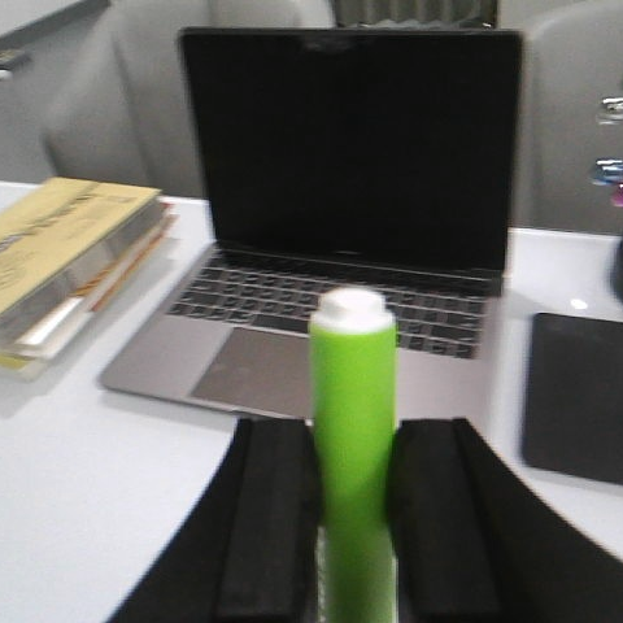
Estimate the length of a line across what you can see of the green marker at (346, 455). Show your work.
Real size ≈ 1.2 cm
Opposite edges: (318, 455), (388, 455)
Apparent size = 388 - 318 = 70 px
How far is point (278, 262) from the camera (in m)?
0.624
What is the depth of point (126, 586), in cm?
38.5
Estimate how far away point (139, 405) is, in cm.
50.0
